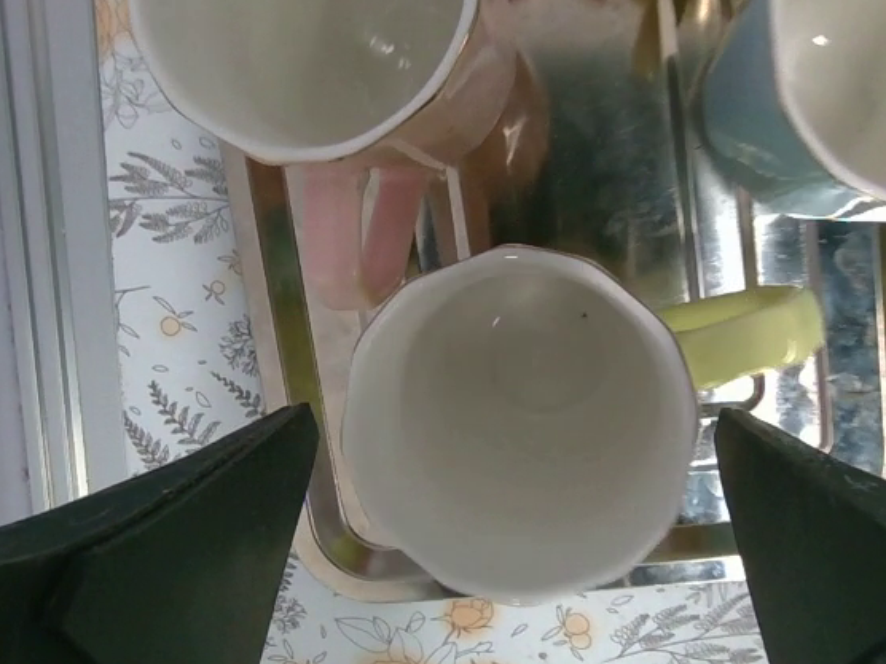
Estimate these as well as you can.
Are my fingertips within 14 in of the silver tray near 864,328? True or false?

true

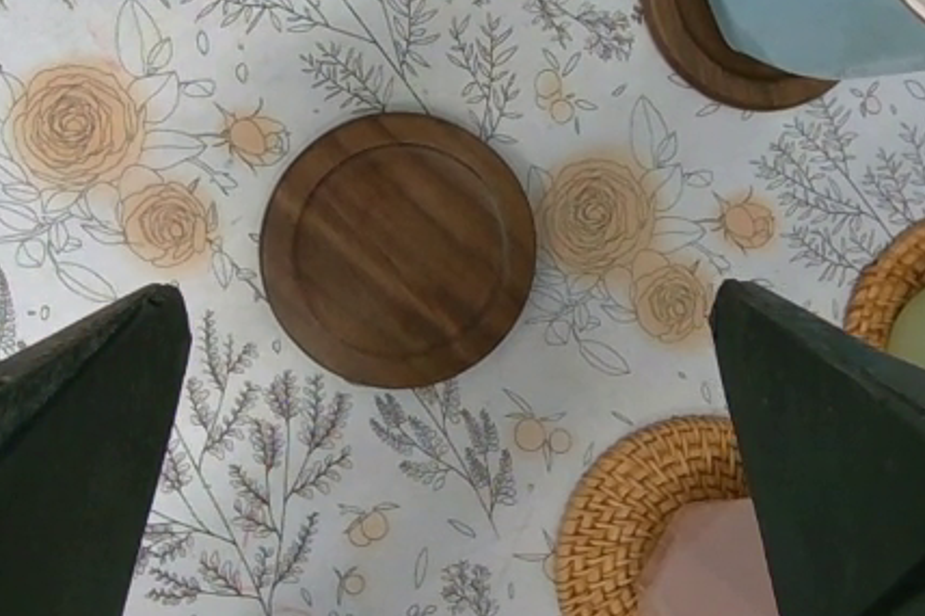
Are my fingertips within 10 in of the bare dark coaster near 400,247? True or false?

true

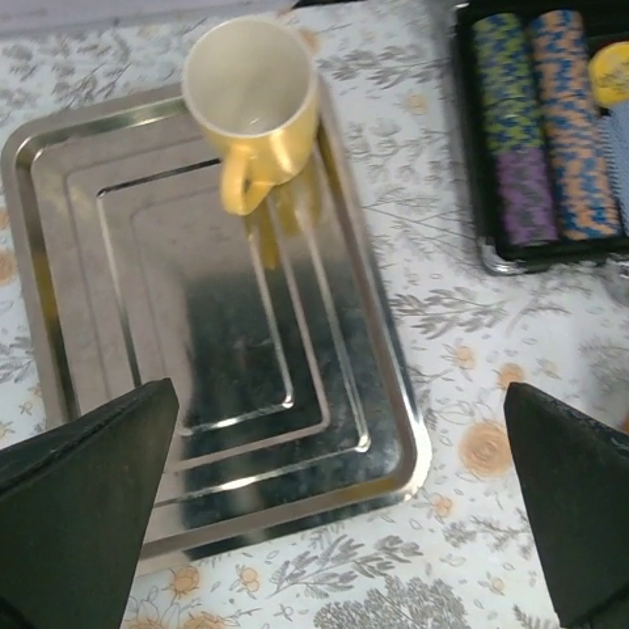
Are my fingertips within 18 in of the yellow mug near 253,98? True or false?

true

